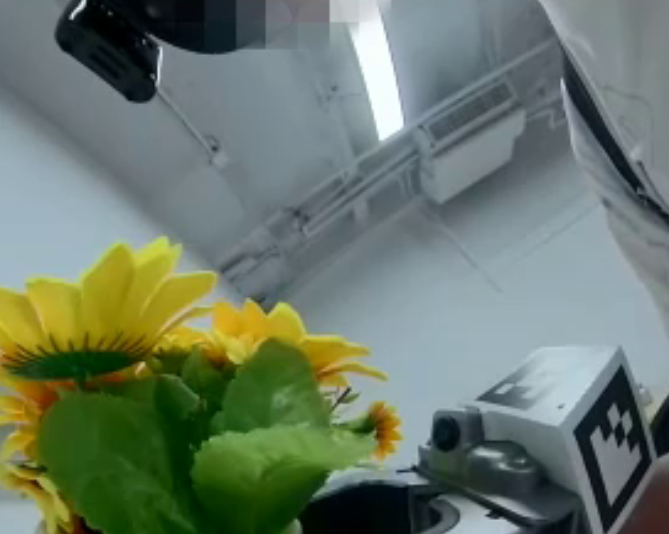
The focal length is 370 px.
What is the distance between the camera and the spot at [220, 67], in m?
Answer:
1.96
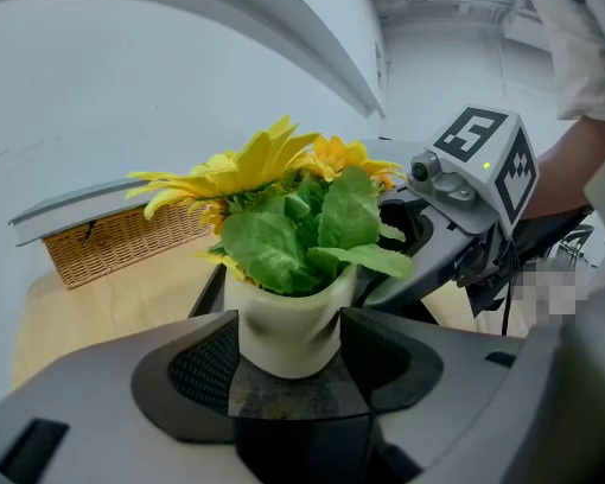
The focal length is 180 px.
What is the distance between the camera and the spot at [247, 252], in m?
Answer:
0.09
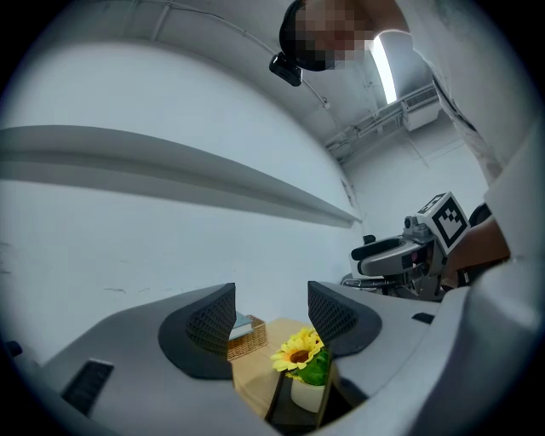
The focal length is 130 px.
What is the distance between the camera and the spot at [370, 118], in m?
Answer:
1.66
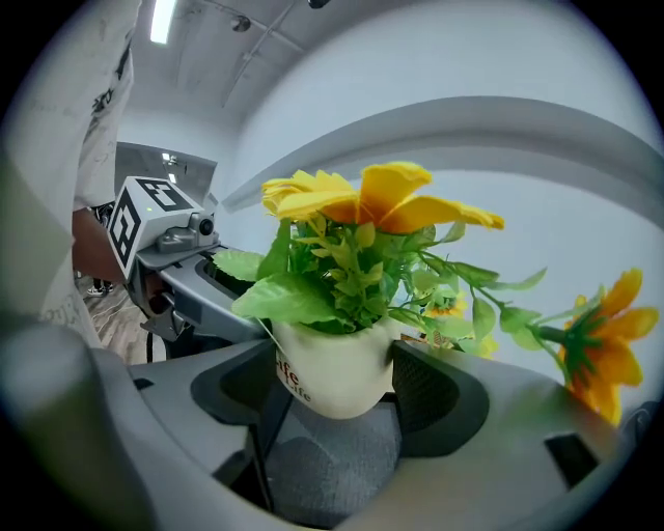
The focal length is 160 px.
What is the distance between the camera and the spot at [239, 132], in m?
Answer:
1.88
